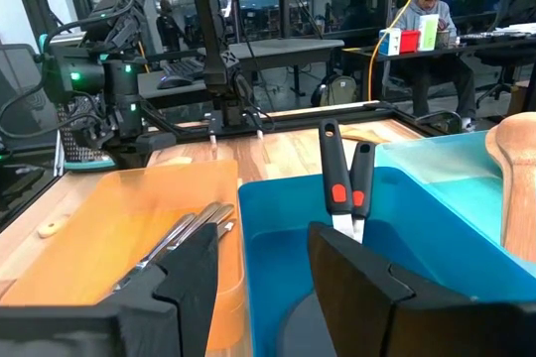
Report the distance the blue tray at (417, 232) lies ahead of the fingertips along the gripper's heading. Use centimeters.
Around 19.1 cm forward.

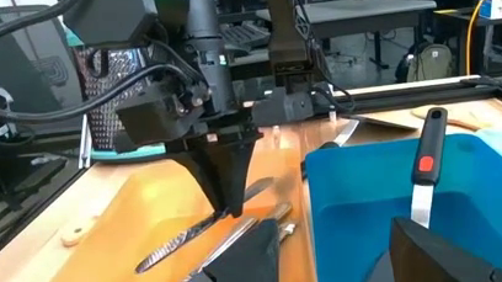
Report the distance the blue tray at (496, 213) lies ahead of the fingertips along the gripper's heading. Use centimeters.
Around 24.5 cm forward.

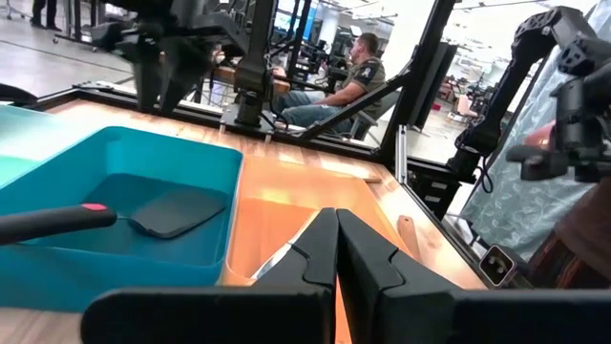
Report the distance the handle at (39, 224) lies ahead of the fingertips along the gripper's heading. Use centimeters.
Around 9.4 cm forward.

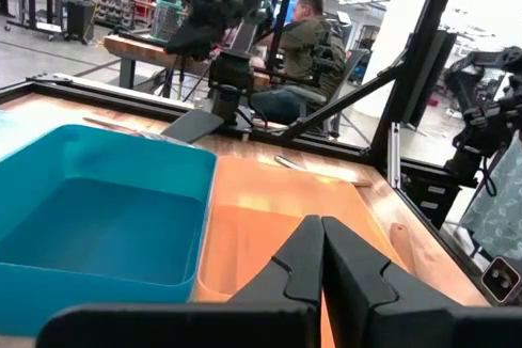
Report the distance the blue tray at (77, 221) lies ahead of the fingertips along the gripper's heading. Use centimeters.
Around 23.8 cm forward.

